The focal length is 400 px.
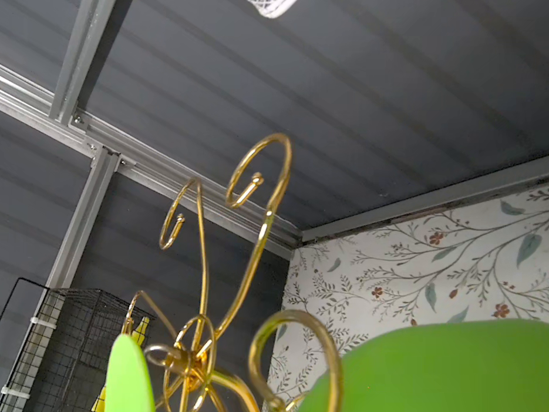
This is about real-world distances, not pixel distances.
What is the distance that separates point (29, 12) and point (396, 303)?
557 millimetres

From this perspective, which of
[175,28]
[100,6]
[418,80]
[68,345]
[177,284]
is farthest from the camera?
[177,284]

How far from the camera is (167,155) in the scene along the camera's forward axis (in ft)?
2.116

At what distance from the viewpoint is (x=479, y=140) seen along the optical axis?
20.47 inches

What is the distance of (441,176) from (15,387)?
0.603m

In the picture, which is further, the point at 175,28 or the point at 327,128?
the point at 327,128

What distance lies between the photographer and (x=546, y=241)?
0.461m

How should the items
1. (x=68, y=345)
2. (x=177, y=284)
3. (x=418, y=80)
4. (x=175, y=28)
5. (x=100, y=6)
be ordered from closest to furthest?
(x=100, y=6)
(x=175, y=28)
(x=418, y=80)
(x=68, y=345)
(x=177, y=284)

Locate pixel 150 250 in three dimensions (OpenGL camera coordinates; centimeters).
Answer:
(-20.7, -6.8, -62.4)

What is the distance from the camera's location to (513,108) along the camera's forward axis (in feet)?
1.556

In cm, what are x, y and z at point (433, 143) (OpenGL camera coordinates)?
(16.9, 6.5, -53.5)

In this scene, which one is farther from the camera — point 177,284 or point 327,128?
point 177,284

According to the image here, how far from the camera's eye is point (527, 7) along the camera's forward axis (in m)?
0.382

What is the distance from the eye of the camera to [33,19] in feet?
1.406

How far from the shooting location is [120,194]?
61.4 centimetres

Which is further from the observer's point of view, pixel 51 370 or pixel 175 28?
pixel 51 370

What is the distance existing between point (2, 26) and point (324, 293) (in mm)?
574

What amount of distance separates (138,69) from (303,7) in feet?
0.695

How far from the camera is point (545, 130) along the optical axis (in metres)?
0.495

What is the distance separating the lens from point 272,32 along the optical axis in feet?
1.377

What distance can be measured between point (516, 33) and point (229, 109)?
0.276m

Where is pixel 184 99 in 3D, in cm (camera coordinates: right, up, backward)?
(-12.2, 13.2, -51.7)

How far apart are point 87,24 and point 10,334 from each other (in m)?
0.388
